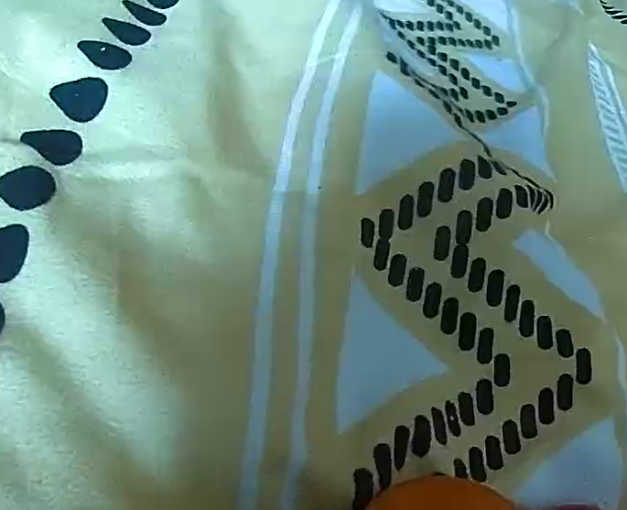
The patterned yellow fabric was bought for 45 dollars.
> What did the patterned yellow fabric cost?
The patterned yellow fabric cost 45 dollars.
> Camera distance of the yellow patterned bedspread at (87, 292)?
0.119 m
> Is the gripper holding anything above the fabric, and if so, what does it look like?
Unclear; only a rounded orange shape shows at the bottom edge
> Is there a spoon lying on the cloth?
No
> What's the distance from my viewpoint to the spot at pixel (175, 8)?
0.190 m
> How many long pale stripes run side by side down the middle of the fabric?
Two
